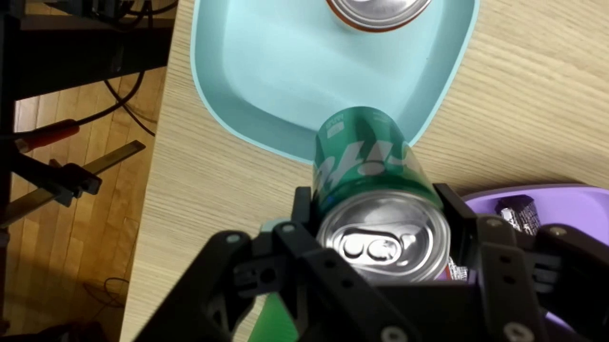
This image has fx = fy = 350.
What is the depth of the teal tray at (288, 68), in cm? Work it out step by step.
Physical size ≈ 18.6 cm
Edge pixels: (194, 81), (451, 81)
Size in the image = 451 − 194 = 257 px
Depth = focal length × physical size ÷ size in the image = 350 × 18.6 ÷ 257 = 25.3 cm
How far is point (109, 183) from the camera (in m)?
1.20
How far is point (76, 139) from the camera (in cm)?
115.1
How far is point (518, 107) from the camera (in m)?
0.28
